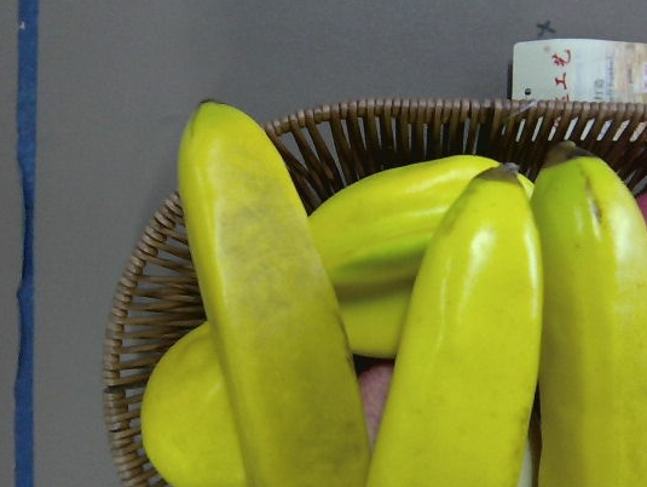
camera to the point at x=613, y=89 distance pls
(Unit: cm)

About 23.9cm

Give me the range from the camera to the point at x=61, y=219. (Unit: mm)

About 275mm

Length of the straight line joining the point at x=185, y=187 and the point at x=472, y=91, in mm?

About 141mm

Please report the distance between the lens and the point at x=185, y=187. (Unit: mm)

About 183mm

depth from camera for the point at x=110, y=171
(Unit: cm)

About 27.1cm

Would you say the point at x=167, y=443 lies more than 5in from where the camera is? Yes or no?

Yes

